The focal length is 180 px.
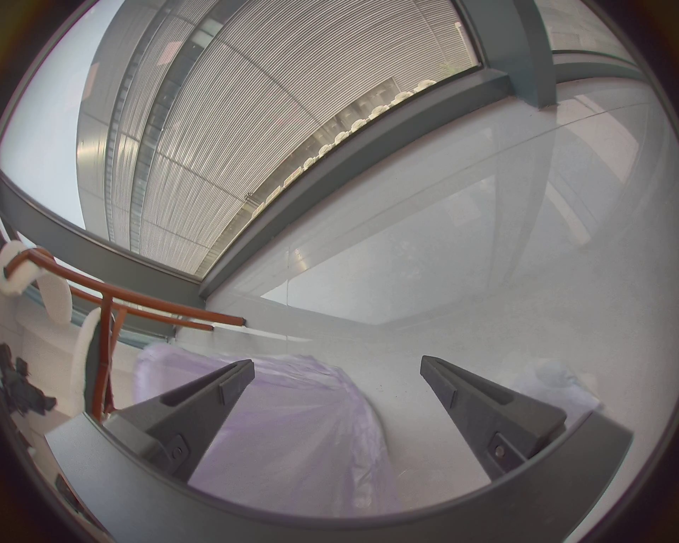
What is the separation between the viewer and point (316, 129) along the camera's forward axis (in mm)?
328

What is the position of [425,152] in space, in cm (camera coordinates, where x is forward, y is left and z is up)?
(25.6, -14.7, 20.0)

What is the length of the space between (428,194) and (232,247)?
0.625 m

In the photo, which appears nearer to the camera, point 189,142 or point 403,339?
point 403,339

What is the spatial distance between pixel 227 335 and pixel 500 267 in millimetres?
692

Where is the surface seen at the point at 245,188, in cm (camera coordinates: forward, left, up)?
(44.1, 25.2, 22.9)

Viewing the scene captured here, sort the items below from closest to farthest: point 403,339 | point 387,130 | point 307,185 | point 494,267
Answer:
point 494,267
point 403,339
point 387,130
point 307,185

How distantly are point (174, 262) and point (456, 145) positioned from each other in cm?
108.4

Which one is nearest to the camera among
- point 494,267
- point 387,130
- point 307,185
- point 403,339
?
point 494,267

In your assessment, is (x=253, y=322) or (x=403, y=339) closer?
(x=403, y=339)

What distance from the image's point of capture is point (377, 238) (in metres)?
0.272

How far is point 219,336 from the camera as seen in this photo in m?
0.582

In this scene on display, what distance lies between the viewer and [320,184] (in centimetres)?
36.9

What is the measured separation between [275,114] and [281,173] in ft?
0.475

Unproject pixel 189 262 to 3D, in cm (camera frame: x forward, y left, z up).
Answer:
(70.4, 69.0, 4.7)

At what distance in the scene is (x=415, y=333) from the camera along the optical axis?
20.0cm

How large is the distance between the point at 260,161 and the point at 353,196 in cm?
25.1

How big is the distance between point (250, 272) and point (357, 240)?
0.394m

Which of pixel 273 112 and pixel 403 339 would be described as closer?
pixel 403 339

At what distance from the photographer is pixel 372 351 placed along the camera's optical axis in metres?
0.228

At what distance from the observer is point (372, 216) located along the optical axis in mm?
291

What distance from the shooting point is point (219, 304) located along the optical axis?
26.14 inches

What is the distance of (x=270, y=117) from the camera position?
0.296 m
